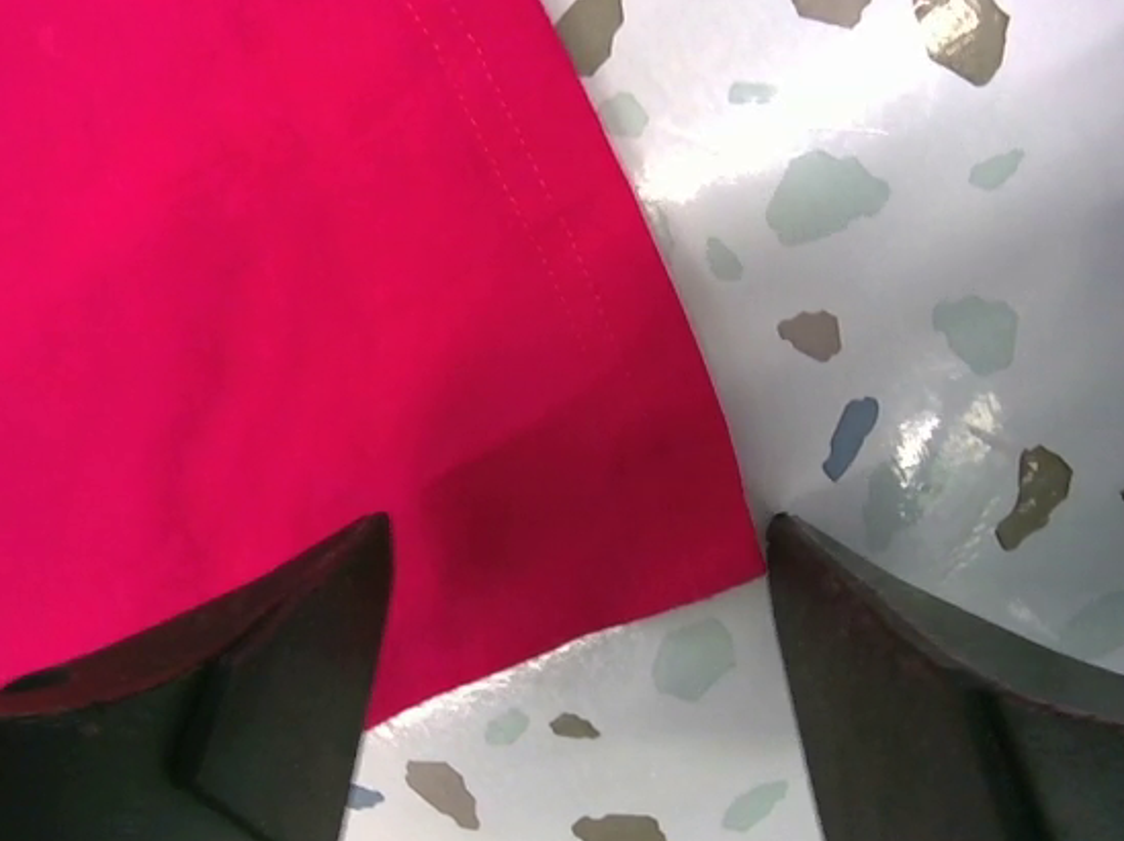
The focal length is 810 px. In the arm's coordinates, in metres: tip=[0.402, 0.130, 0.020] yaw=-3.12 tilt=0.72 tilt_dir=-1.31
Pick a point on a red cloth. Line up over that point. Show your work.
Red cloth: pixel (285, 256)
Spot straight below the gripper: (586, 528)
Gap right in the image ~ -0.058 m
Gap up in the image ~ 0.052 m
Image right, in the arm's axes = (cos(yaw), sin(yaw)) = (cos(-3.12), sin(-3.12)) = (-1.000, -0.022)
Image up, in the arm's axes = (-sin(yaw), cos(yaw)) = (0.022, -1.000)
Move = gap right * image right + gap up * image up = -0.058 * (-1.000, -0.022) + 0.052 * (0.022, -1.000) = (0.059, -0.051) m
New position = tip + move = (0.402, 0.130) + (0.059, -0.051) = (0.461, 0.079) m
Distance to move = sqrt(0.059**2 + (-0.051)**2) = 0.078 m
Lined up already (within 0.02 m)? 0.078 >= 0.02, so no
